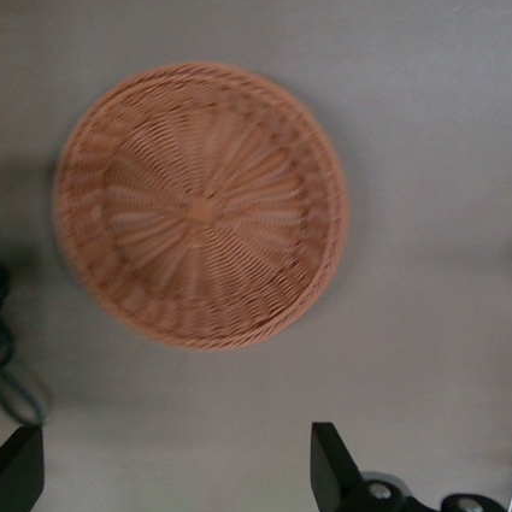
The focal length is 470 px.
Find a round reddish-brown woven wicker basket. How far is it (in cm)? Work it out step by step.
Position in the image: (201, 207)
Edge pixels: (54, 206), (346, 206)
Size in pixels = 346 − 54 = 292 px
True size ≈ 29.2 cm
Depth = focal length × true size / size in pixels = 470 × 29.2 / 292 = 47.0 cm
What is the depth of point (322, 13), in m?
0.456
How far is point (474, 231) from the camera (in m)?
0.514
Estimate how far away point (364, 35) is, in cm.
46.0
